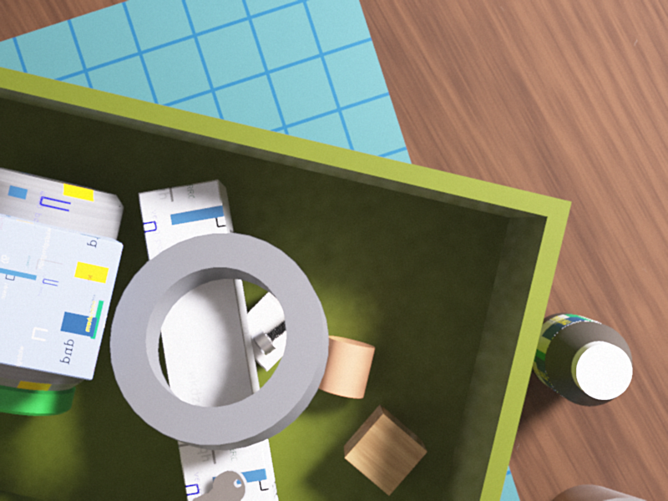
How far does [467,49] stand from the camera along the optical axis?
706mm

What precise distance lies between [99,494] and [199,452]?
0.368 feet

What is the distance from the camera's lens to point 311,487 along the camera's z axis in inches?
27.76

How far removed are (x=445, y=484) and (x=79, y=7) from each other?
37.7 centimetres

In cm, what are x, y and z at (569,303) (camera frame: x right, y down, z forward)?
(15.0, 3.4, 71.0)

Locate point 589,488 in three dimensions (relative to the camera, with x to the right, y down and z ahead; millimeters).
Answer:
(158, 146, 690)

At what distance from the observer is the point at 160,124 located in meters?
0.582

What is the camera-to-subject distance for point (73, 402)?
70.2cm

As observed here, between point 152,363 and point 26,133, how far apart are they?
0.190 m

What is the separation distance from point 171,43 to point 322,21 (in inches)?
3.76

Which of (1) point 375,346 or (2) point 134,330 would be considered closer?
(2) point 134,330

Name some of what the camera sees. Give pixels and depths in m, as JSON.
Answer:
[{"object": "bolt", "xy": [268, 338], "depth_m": 0.657}, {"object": "cylinder", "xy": [346, 367], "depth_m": 0.674}]

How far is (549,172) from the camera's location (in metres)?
0.708

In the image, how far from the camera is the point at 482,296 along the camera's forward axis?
70.4 centimetres

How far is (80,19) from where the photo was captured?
0.699m

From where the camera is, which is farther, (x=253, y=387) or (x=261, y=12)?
(x=261, y=12)

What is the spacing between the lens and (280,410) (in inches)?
22.79

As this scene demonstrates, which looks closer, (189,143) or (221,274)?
(221,274)
